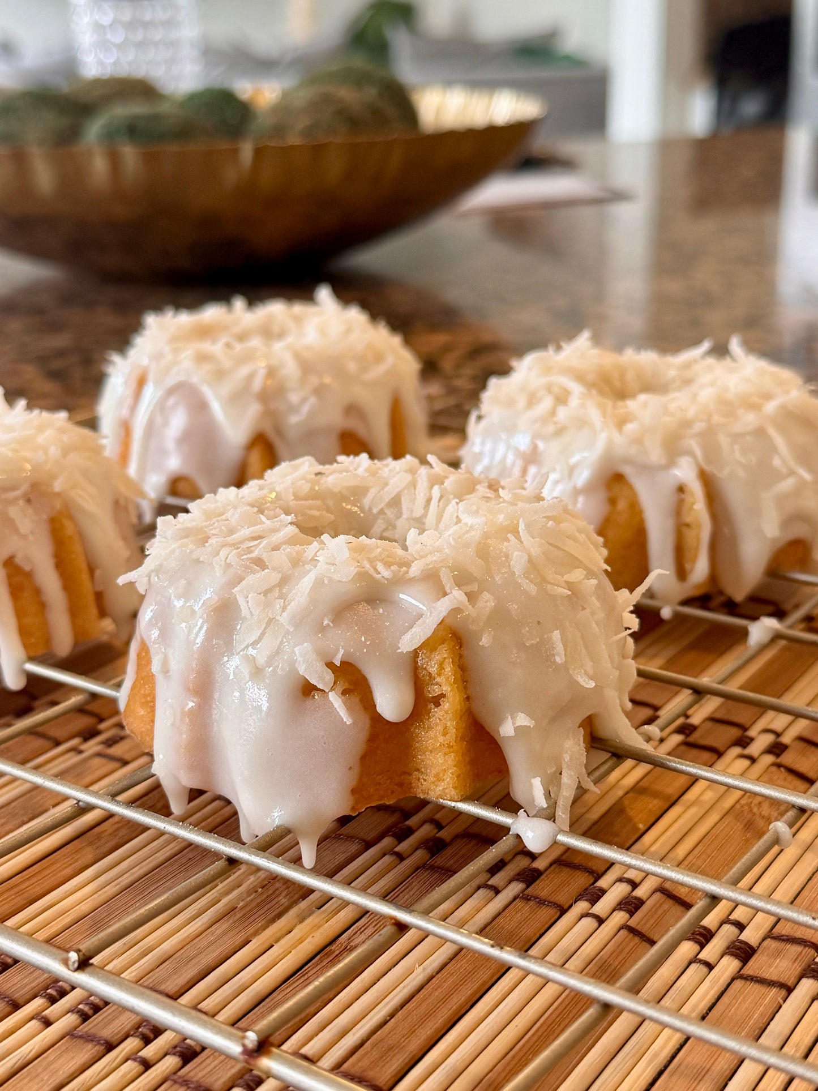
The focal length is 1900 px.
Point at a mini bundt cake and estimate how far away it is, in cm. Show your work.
Pixel: (374, 642)
Endpoints: (134, 651), (632, 625)
Size in pixels = √((632 - 134)² + (651 - 625)²) = 499 px
Real size ≈ 9.3 cm
Distance from the camera = focal length · real size / size in pixels = 1900 · 9.3 / 499 = 35.4 cm
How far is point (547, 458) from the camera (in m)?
0.431
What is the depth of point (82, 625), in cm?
41.4
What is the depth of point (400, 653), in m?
0.350
